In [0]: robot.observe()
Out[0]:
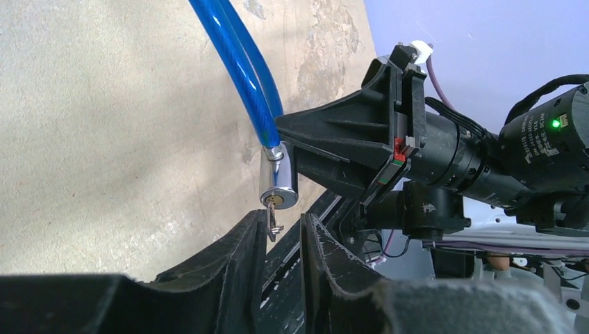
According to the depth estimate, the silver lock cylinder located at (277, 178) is 18.3 centimetres from the camera.
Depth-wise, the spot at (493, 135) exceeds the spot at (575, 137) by 6.9 centimetres.
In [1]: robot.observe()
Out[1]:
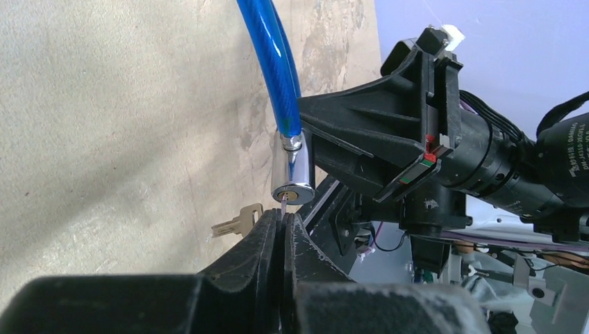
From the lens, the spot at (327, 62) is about 39.4 centimetres away.
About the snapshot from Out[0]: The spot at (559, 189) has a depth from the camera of 18.9 centimetres.
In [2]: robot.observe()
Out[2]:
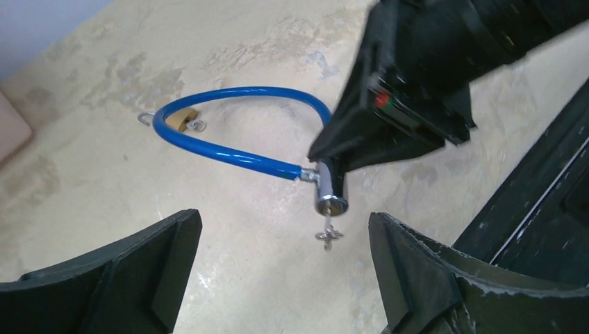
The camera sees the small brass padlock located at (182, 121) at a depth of 39.8 centimetres.
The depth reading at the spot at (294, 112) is 38.9 centimetres.
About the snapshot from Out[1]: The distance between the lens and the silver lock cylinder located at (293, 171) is 15.8 centimetres.
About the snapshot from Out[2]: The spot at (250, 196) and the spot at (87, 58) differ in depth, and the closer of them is the spot at (250, 196).
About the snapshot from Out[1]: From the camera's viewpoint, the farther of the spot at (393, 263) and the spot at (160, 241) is the spot at (393, 263).
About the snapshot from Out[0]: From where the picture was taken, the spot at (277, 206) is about 18.7 centimetres away.
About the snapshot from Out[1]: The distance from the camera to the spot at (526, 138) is 20.9 centimetres.
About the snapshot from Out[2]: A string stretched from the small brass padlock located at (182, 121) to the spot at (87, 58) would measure 26.4 centimetres.
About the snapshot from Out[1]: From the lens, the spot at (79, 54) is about 15.3 centimetres away.
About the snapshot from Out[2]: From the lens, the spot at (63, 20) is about 53.5 centimetres away.
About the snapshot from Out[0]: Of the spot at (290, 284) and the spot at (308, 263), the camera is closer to the spot at (308, 263).
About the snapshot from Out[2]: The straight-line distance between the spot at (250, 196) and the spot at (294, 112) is 12.4 centimetres.
